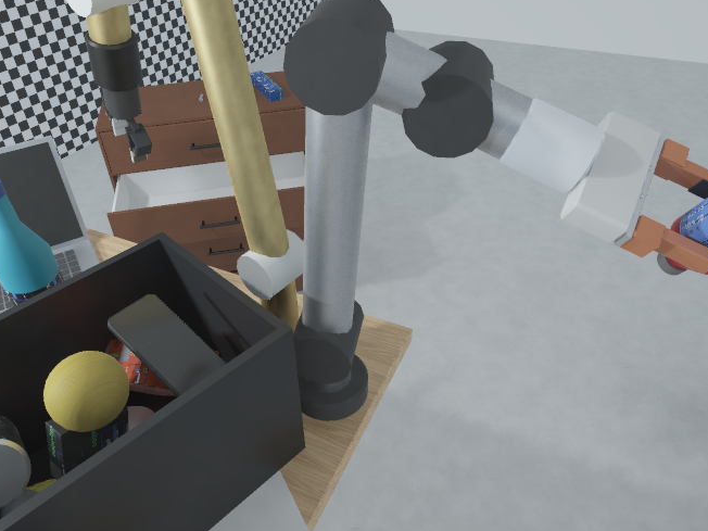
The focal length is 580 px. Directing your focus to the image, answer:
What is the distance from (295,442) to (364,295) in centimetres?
165.3

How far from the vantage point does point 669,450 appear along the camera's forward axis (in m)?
1.831

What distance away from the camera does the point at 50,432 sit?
609 millimetres

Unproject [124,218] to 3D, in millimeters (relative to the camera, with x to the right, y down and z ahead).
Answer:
(-705, -143, 1751)

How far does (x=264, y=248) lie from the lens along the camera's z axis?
2.435ft

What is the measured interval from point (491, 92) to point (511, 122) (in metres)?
0.033

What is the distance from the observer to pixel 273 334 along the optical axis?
61.3 cm

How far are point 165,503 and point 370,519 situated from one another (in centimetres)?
119.1

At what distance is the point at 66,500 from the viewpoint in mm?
486

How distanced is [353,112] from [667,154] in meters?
0.304

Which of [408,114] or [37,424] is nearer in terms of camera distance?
[408,114]

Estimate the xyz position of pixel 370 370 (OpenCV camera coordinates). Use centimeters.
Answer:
(2.4, 15.5, 86.1)

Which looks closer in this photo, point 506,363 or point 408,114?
point 408,114

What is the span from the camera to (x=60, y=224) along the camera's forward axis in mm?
1067

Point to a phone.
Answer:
[165,343]

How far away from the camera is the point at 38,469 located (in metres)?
0.731

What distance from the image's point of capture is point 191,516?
635 mm
